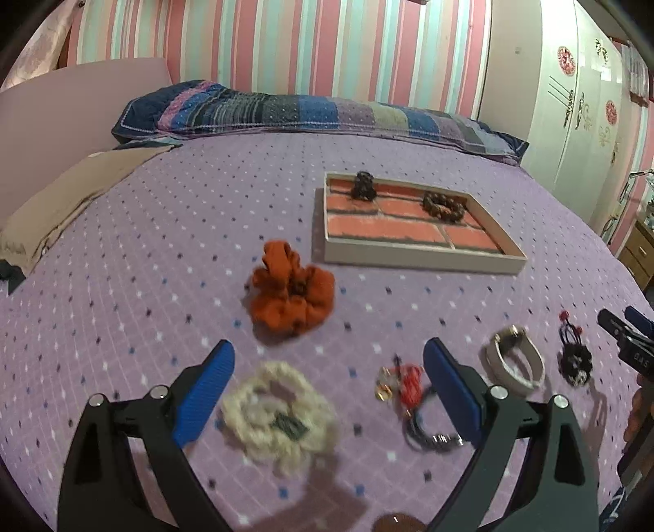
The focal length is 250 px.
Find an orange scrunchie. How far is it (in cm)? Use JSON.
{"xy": [294, 300], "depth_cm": 22.3}
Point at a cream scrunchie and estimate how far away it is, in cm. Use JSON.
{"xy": [250, 411], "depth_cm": 16.1}
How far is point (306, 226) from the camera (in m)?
0.383
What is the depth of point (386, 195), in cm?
49.6
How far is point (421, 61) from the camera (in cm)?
120.1
